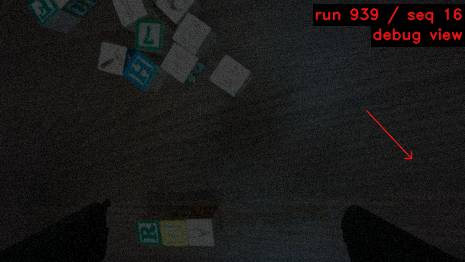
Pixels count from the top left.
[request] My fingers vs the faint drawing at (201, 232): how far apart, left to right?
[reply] Left: 32 millimeters.
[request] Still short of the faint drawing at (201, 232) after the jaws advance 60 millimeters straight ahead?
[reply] Yes.
